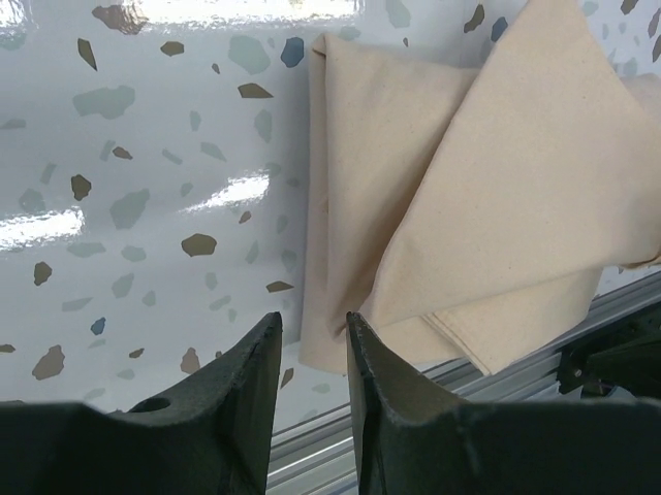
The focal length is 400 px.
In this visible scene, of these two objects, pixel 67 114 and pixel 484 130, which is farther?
pixel 484 130

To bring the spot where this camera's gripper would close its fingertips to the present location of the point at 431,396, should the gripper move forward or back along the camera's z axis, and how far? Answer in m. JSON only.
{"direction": "back", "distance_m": 0.074}

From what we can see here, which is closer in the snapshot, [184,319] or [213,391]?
[213,391]

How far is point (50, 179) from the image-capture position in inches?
7.36

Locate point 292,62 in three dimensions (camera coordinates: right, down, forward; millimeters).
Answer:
(-24, -101, 214)

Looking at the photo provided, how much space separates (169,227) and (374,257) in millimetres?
113

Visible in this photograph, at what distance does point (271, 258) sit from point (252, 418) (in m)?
0.169

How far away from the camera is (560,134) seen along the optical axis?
0.778 ft

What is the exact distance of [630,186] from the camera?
27.4 cm

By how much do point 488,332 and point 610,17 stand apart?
256mm

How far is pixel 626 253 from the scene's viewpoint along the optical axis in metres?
0.287

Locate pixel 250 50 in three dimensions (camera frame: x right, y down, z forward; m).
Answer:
(-0.044, -0.102, 0.203)

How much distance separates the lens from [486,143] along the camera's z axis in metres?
0.217

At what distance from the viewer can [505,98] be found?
0.709 ft

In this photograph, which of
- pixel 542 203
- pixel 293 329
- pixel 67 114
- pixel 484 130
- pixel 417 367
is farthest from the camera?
pixel 417 367

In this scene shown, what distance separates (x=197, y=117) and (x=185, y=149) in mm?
18

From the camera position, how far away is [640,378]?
0.311 metres

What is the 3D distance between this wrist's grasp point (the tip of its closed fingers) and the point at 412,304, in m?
0.085

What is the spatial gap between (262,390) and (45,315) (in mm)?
171

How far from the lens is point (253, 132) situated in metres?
0.219

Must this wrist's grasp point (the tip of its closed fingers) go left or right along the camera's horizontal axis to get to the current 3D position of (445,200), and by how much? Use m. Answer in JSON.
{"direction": "right", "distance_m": 0.065}

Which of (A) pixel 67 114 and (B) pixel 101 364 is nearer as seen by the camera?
(A) pixel 67 114

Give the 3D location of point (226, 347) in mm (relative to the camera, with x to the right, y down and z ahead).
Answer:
(-72, 63, 263)

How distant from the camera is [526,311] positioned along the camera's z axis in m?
0.283

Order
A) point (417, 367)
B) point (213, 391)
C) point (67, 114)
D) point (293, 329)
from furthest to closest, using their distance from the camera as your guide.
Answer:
point (417, 367) → point (293, 329) → point (67, 114) → point (213, 391)

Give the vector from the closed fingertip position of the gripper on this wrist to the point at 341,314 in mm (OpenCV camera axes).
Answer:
(11, 12, 84)

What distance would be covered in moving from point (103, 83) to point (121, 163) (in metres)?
0.037
